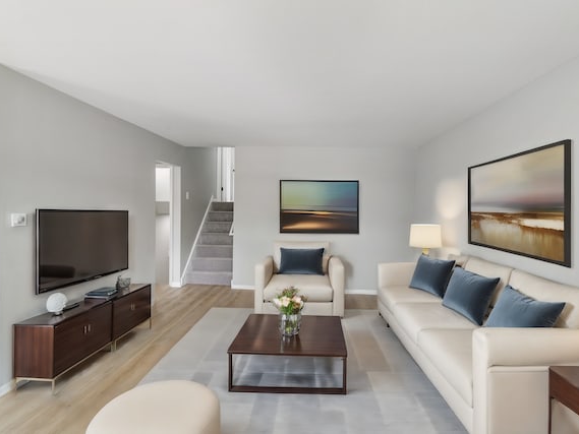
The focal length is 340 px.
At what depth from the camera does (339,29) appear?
1971mm

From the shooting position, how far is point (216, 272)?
20.4 feet

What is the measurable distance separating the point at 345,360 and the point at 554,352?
4.20 ft

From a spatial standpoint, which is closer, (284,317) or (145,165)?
(284,317)

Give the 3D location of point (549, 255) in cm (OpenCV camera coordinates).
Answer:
(196, 29, 250)

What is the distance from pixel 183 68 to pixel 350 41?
126 centimetres

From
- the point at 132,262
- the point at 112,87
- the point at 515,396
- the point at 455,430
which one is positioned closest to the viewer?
the point at 515,396

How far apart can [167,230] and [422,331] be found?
19.5 ft

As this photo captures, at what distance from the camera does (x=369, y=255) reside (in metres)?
5.61

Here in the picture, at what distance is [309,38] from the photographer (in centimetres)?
206

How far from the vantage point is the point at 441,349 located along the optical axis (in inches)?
89.8

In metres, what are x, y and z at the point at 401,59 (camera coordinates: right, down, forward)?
(0.77, -1.09, 2.32)

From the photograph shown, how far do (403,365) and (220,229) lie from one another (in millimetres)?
4860

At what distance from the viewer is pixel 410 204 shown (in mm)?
5645

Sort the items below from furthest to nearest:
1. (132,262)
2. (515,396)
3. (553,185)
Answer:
1. (132,262)
2. (553,185)
3. (515,396)

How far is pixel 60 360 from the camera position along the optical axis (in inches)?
104

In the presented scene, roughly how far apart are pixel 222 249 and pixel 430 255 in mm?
3711

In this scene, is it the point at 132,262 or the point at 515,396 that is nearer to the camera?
the point at 515,396

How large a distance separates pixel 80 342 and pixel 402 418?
2.55 metres

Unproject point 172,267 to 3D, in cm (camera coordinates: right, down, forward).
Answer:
(-203, 88, 596)

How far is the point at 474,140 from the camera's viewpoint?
3.66 metres

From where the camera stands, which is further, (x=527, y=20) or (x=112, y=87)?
(x=112, y=87)

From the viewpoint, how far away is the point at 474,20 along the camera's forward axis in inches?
72.5
